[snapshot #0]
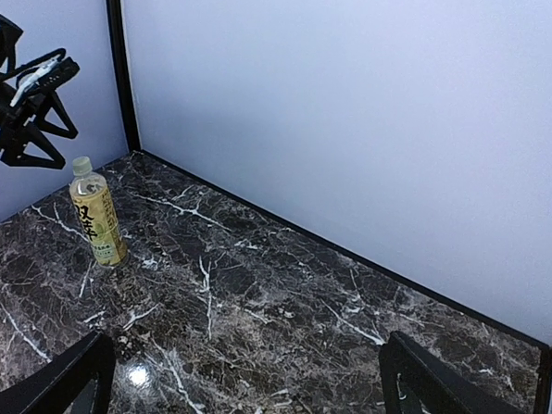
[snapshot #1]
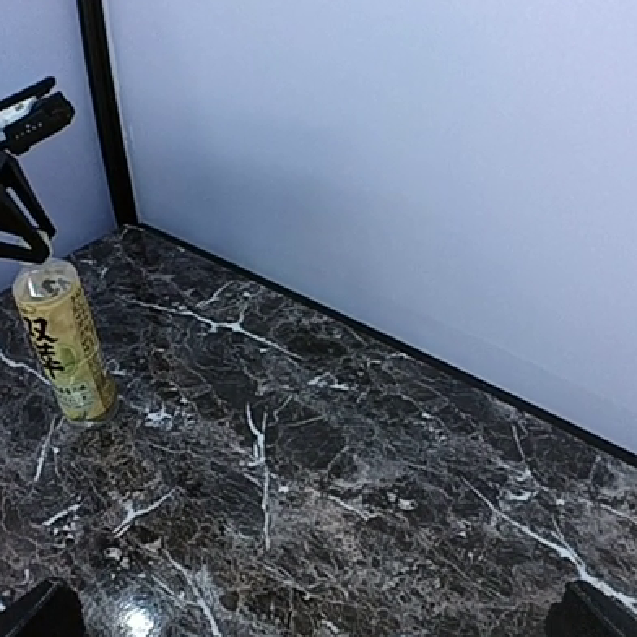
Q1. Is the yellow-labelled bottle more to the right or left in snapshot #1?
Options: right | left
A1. left

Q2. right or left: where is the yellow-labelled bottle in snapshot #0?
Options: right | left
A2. left

